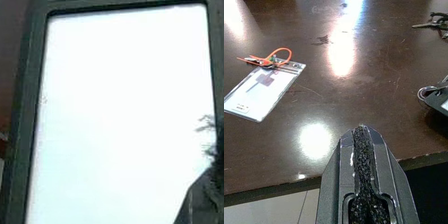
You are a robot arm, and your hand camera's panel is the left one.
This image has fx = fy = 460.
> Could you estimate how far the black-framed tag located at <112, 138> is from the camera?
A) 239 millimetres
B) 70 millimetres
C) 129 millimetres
C
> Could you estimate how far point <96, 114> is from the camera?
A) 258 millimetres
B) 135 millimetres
B
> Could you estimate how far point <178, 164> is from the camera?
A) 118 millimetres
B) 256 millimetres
A
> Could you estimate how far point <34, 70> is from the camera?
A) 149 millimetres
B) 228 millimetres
A
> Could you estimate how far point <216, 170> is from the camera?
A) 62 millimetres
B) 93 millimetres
B
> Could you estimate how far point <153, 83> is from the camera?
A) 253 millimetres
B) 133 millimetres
B
